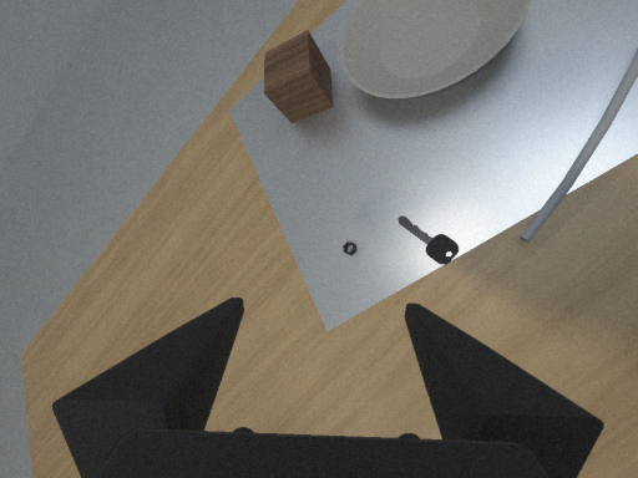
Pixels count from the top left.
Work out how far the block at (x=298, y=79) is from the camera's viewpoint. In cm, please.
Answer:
25 centimetres
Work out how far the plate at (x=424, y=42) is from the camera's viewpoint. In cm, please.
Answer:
25 centimetres
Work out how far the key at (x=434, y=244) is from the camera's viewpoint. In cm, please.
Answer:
20 centimetres
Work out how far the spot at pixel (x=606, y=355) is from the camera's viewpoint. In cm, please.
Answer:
15 centimetres
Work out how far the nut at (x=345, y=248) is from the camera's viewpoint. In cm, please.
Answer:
23 centimetres
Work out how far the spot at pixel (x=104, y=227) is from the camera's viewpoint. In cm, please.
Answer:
218 centimetres
